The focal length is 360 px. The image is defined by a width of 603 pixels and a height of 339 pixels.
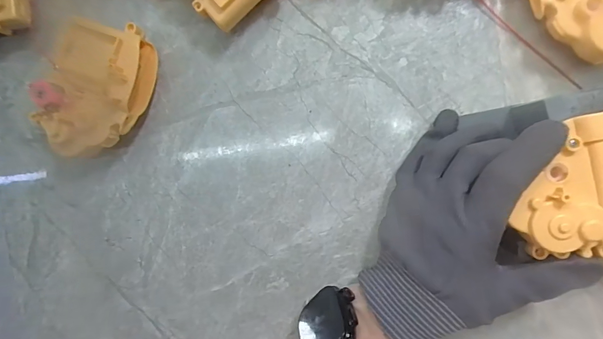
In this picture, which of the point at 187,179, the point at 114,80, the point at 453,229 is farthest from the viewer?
the point at 187,179

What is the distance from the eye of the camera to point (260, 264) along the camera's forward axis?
10.94 inches

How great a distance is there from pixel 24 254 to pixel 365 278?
300mm

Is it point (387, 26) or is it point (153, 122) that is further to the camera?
point (153, 122)

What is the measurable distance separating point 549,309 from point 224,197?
0.246m

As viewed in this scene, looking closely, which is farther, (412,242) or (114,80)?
(114,80)

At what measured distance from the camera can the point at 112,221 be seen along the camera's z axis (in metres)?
0.295

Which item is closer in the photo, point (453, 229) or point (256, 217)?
point (453, 229)

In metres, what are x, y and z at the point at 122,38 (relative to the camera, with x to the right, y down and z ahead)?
(-0.126, -0.092, 0.252)

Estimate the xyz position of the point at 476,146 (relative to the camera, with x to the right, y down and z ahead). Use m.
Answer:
(0.101, -0.013, 0.210)

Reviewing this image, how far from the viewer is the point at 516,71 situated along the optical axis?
0.815 feet

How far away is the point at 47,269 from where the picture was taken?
29.8 centimetres

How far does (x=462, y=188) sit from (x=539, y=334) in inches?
5.53

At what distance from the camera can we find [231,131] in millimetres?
276

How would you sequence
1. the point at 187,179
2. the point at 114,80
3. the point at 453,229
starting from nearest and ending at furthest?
the point at 453,229 < the point at 114,80 < the point at 187,179

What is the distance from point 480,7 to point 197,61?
0.207m

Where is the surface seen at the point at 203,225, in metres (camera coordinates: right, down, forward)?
(-0.077, 0.044, 0.283)

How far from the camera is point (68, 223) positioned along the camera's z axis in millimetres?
308

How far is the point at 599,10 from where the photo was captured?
210mm

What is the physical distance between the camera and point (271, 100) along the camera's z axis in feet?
0.888

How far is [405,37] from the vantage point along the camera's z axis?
256 millimetres

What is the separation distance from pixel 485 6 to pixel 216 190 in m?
0.233

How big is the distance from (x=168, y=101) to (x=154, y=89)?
0.044ft
